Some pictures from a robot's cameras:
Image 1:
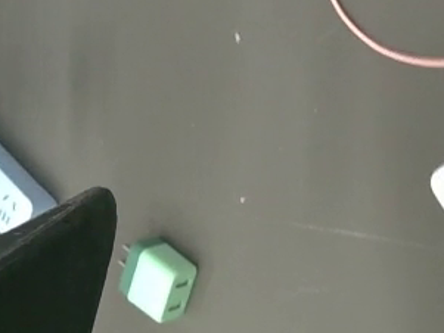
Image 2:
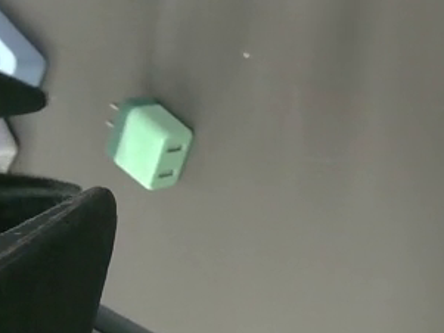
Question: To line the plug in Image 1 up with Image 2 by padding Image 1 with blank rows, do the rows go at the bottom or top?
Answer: bottom

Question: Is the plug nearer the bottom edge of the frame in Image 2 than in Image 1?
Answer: no

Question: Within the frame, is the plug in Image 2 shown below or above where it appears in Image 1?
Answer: above

